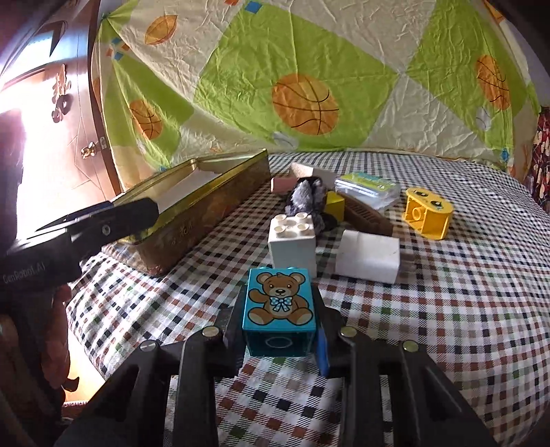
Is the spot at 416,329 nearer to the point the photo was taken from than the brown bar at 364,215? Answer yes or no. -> Yes.
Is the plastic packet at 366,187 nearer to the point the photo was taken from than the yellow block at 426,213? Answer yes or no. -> No.
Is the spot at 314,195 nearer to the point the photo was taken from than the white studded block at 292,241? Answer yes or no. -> No.
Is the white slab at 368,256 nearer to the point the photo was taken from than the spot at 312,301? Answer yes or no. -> No.
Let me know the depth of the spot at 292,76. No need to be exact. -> Estimated at 38 centimeters.
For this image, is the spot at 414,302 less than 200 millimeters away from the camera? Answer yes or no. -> Yes.
